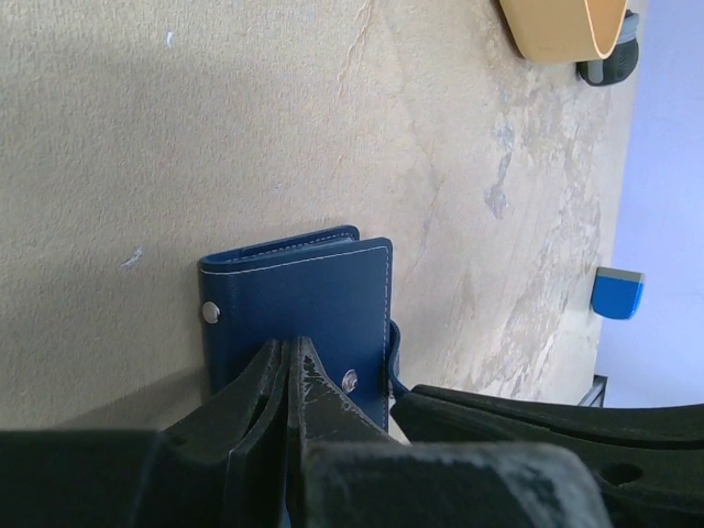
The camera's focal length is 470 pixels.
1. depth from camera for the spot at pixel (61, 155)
The depth is 0.104 meters.
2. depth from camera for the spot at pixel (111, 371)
The depth is 0.121 meters.
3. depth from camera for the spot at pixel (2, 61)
The depth is 0.093 meters.
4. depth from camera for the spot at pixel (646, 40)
The depth is 0.549 meters.
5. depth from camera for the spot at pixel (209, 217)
The depth is 0.139 meters.
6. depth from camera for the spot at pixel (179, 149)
The depth is 0.128 meters.
